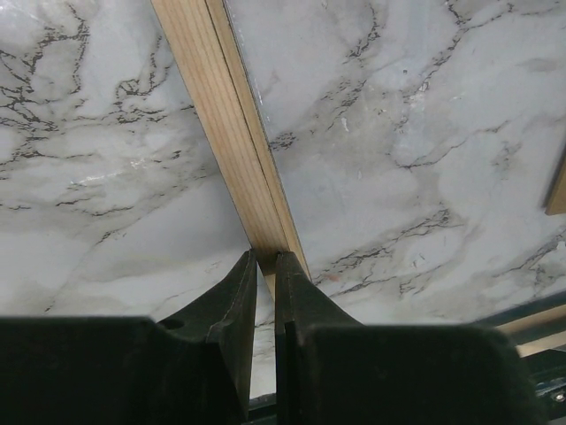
The estimated depth of the spot at (177, 372) from the camera is 3.5 cm.
Between the spot at (290, 189) and the spot at (232, 141), the lens is nearest to the spot at (232, 141).
Comparing the spot at (245, 30) and the spot at (266, 374), the smaller distance from the camera belongs to the spot at (245, 30).
In this image, the depth of the spot at (27, 163) is roughly 13.2 cm.
